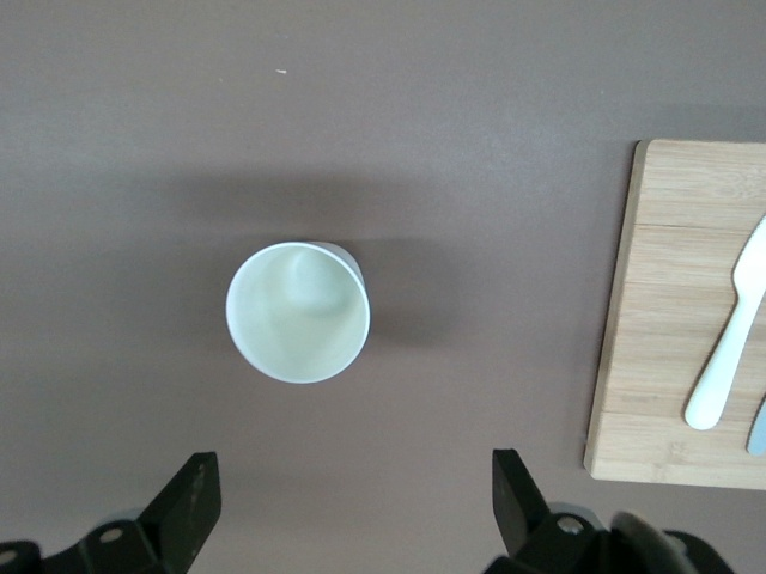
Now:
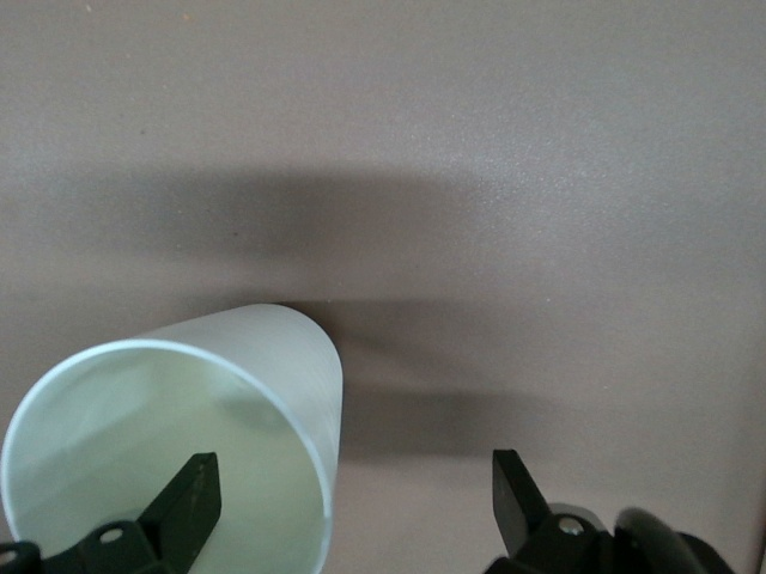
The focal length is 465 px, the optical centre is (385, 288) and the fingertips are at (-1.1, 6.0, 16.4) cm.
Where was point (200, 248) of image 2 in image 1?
[280, 211]
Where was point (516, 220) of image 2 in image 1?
[457, 194]
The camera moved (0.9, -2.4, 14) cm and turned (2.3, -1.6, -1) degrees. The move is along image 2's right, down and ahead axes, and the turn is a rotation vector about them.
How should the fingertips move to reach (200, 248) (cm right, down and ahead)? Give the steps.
Match in image 1: (280, 211)
Lens distortion: small
With the camera's turn undone = (280, 211) rotated by (-2.3, 1.6, 1) degrees = (295, 229)
Disparity in x = 295 - 200 = 95 px
Pixels from centre = 295 - 385 = -90 px
Depth = (focal length * move right - pixels from centre * move ahead) / disparity = (465 * 0.9 - (-90) * 14) / 95 = (418.5 - (-1260)) / 95 = 1678.5 / 95 = 17.7 cm
Right of the camera = (x - centre x) * depth / focal length = (200 - 385) * 17.7 / 465 = -7.0 cm
Down from the camera = (y - centre y) * depth / focal length = (248 - 288) * 17.7 / 465 = -1.5 cm
From the fingertips = (right, down, depth) - fingertips = (-7.0, -1.5, 17.7) - (-1.1, 6.0, 16.4) = (-5.9, -7.5, 1.3) cm
Is that point where the fingertips would close? no
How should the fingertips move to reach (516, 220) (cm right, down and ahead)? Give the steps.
Match in image 1: (457, 194)
Lens distortion: small
With the camera's turn undone = (457, 194) rotated by (-2.3, 1.6, 1) degrees = (471, 214)
Disparity in x = 471 - 516 = -45 px
Pixels from centre = 471 - 385 = 86 px
Depth = (focal length * move right - pixels from centre * move ahead) / disparity = (465 * 0.9 - 86 * 14) / (-45) = (418.5 - 1204) / (-45) = -785.5 / (-45) = 17.5 cm
Right of the camera = (x - centre x) * depth / focal length = (516 - 385) * 17.5 / 465 = 4.9 cm
Down from the camera = (y - centre y) * depth / focal length = (220 - 288) * 17.5 / 465 = -2.6 cm
From the fingertips = (right, down, depth) - fingertips = (4.9, -2.6, 17.5) - (-1.1, 6.0, 16.4) = (6.0, -8.6, 1.1) cm
Is that point where the fingertips would close? no
